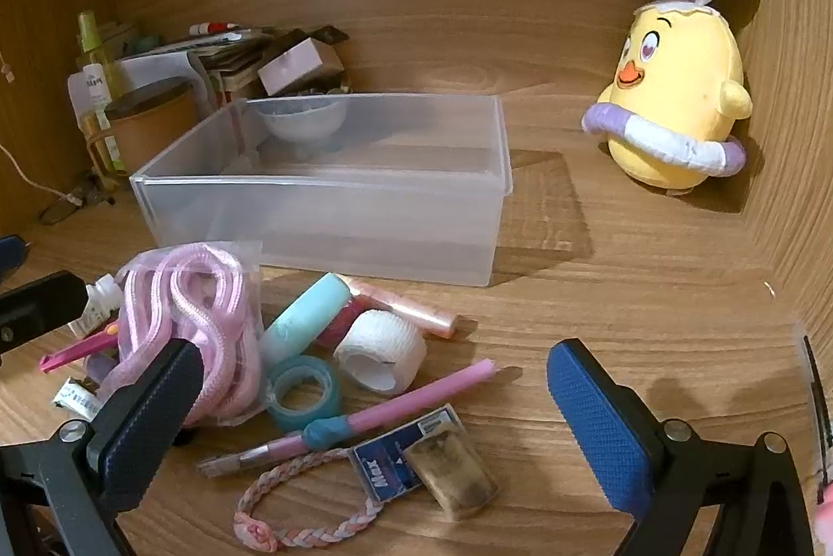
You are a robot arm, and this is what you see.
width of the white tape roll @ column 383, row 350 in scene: 3.8 cm.
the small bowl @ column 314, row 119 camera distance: 37.1 cm.
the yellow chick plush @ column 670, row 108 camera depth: 24.7 cm.
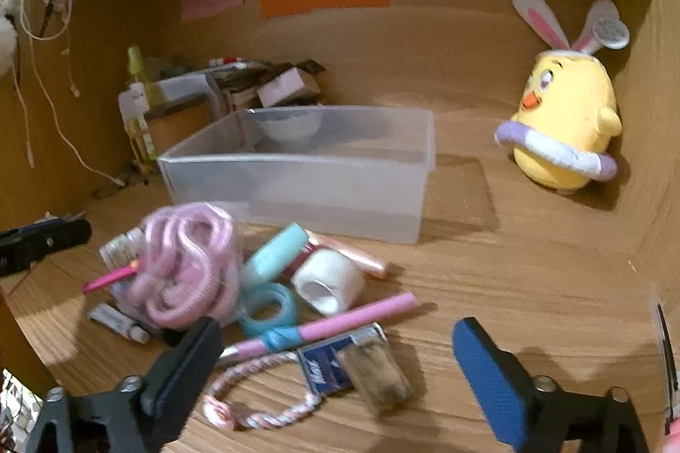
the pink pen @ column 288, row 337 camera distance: 16.4 cm.
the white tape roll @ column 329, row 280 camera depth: 17.6 cm.
